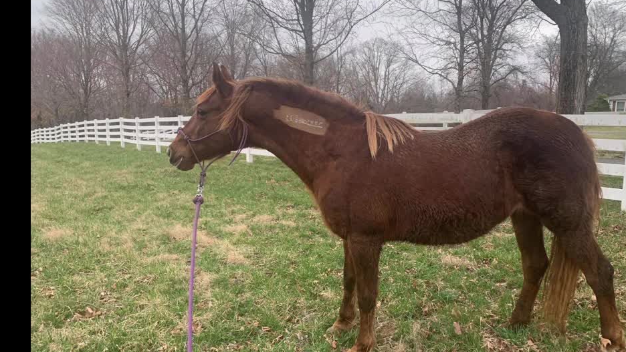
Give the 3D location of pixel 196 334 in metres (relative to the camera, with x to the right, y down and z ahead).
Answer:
(-1.01, 1.39, 3.09)

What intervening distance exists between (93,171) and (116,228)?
278 inches

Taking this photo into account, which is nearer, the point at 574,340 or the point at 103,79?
the point at 574,340

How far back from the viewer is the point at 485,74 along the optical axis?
1363 cm

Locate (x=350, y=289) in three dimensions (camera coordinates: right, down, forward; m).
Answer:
(0.33, 1.01, 3.01)

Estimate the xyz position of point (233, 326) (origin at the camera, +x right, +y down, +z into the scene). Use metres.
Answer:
(-0.71, 1.37, 3.18)

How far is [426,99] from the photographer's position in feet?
65.3

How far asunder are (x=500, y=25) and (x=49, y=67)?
1391 inches

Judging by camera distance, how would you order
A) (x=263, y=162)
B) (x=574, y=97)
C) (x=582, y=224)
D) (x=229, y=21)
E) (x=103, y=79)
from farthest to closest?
(x=103, y=79)
(x=229, y=21)
(x=263, y=162)
(x=574, y=97)
(x=582, y=224)

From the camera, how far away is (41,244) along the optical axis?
18.0 feet

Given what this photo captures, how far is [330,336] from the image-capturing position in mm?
2925

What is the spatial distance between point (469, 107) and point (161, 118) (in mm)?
14421

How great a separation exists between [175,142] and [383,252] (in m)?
3.14

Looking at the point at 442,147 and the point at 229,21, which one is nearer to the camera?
the point at 442,147

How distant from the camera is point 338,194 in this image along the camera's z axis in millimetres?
2558

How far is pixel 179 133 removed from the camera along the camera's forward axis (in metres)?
2.97

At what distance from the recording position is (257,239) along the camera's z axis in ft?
17.7

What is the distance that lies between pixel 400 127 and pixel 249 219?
437 centimetres

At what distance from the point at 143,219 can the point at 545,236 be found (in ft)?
22.3

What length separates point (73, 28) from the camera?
2803 centimetres

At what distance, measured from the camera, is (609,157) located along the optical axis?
8140 millimetres

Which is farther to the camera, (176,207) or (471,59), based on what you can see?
(471,59)

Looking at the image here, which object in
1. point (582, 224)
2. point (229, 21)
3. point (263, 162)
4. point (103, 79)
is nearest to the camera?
point (582, 224)
